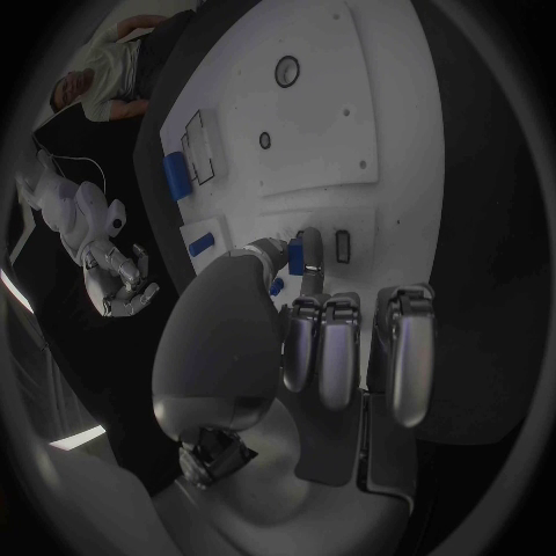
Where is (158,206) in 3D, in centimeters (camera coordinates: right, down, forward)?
(-36.5, -17.1, 36.3)

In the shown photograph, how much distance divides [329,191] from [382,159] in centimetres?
4.7

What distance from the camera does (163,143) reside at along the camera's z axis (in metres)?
0.215

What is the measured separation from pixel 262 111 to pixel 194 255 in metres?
0.166

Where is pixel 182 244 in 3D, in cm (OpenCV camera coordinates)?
(-25.1, -6.8, 35.0)

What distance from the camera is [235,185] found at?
0.168 meters

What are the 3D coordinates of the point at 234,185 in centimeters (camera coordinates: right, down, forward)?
(-5.5, -8.8, 16.9)

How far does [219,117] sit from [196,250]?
141 mm

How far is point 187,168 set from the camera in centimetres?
19.4

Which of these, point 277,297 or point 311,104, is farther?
point 277,297

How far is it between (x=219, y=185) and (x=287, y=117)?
120mm

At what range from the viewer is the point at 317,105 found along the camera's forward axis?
0.275ft

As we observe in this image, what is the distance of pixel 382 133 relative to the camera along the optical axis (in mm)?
76

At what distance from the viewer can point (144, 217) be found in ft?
1.628

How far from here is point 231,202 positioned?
18.4 centimetres

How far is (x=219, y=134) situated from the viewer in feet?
0.476

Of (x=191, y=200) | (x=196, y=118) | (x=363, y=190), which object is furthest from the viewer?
(x=191, y=200)

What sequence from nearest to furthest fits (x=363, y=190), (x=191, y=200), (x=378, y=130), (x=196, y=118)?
(x=378, y=130)
(x=363, y=190)
(x=196, y=118)
(x=191, y=200)

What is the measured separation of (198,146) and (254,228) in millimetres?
111

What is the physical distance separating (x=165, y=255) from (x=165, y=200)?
0.258 metres

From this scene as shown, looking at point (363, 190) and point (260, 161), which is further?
point (260, 161)

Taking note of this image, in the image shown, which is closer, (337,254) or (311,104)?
(311,104)

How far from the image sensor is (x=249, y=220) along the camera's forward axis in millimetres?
180
